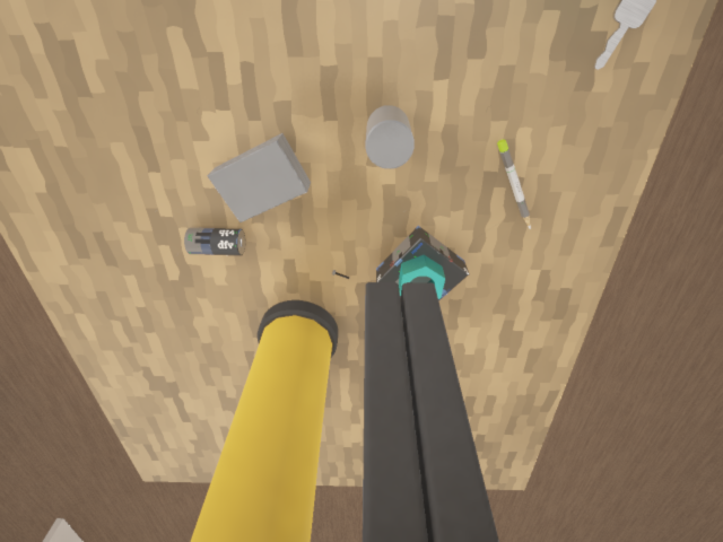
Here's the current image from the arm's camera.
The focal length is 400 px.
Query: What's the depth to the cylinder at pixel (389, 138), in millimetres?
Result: 288 millimeters
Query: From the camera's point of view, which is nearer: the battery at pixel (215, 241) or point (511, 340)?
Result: the battery at pixel (215, 241)
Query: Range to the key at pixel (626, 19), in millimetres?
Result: 285 millimeters
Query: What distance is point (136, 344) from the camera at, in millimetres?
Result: 484 millimeters
